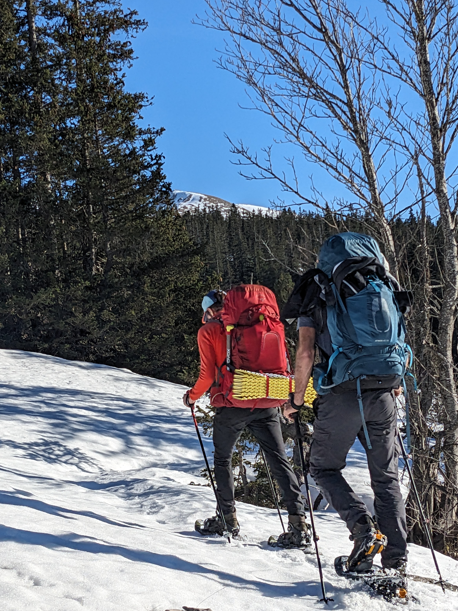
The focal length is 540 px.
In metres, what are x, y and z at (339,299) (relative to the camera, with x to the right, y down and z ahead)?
(0.60, -0.03, 2.94)

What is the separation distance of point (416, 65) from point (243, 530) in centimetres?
527

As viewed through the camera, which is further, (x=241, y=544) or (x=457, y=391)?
(x=457, y=391)

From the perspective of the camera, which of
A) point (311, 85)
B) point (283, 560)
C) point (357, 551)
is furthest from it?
point (311, 85)

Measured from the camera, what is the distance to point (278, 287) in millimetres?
54332

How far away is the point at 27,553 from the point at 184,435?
7134mm

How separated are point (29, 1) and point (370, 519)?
2312 cm

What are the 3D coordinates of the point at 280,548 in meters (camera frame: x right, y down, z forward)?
(0.39, 1.83, 4.15)

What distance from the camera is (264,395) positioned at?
3.95 metres

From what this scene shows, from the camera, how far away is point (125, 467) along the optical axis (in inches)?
331

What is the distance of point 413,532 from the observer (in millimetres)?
5956

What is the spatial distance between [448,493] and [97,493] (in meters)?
3.93

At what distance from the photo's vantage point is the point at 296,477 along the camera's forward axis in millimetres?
4687

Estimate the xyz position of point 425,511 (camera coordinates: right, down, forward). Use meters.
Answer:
(2.16, 2.26, 6.06)

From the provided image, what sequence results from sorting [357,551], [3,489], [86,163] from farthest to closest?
[86,163] → [3,489] → [357,551]

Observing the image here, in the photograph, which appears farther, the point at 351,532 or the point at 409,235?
the point at 409,235

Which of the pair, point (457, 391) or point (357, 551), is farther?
point (457, 391)

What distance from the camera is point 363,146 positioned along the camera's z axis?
239 inches

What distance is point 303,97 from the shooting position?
6.20 m

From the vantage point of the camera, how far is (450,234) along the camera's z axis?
6008 mm

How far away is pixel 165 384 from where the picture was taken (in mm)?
14680

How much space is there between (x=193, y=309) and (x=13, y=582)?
17485 millimetres

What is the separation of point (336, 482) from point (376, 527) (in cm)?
58
